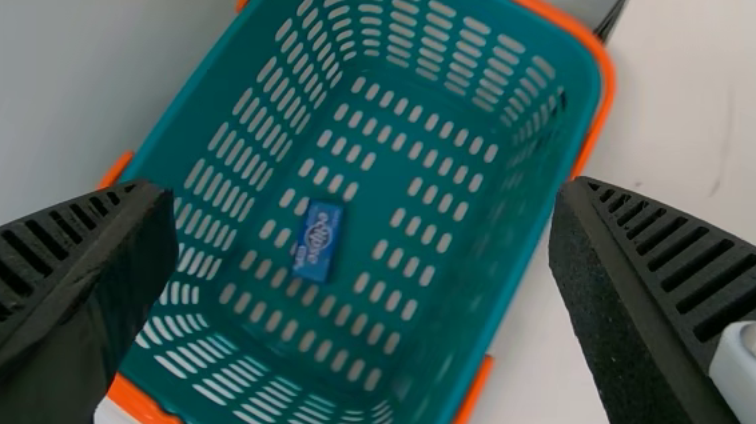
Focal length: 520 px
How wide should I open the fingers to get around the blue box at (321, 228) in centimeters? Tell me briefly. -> Something like 3.6 cm.
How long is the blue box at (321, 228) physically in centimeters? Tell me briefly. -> I make the blue box at (321, 228) about 7.4 cm.
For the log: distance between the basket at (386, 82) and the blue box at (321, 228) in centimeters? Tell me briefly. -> 18.1 cm
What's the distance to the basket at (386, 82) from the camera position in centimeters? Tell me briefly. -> Somewhere near 58.4 cm.
